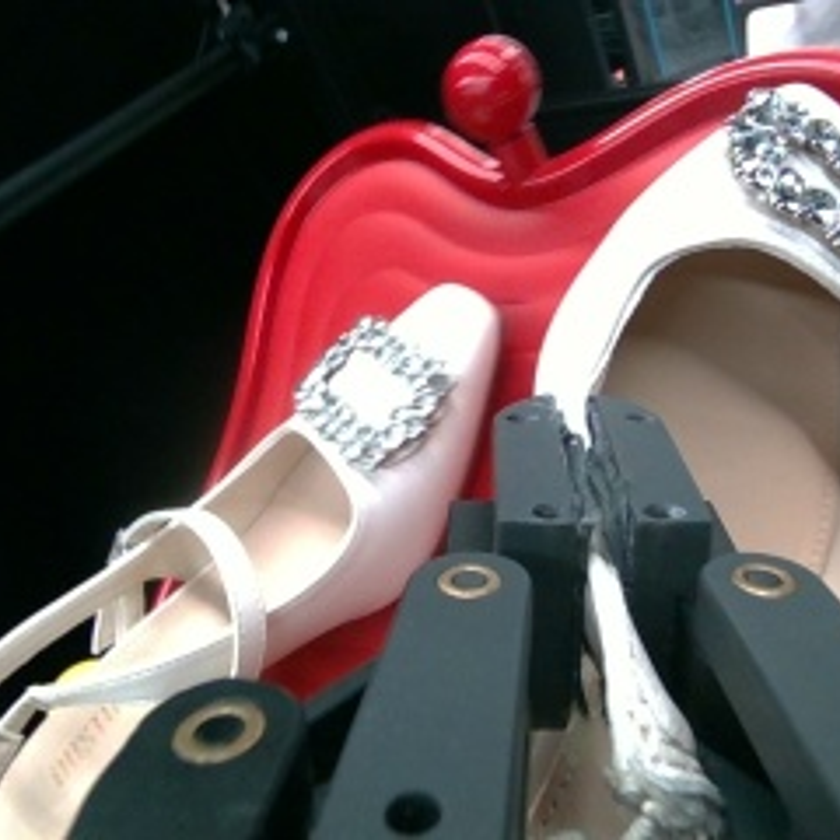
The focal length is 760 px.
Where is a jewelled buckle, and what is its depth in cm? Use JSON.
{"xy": [379, 435], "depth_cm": 23.0}
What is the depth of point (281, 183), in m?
1.429
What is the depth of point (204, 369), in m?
1.360
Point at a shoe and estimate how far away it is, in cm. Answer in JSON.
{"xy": [292, 551], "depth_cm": 26.0}
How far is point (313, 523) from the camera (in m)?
0.261
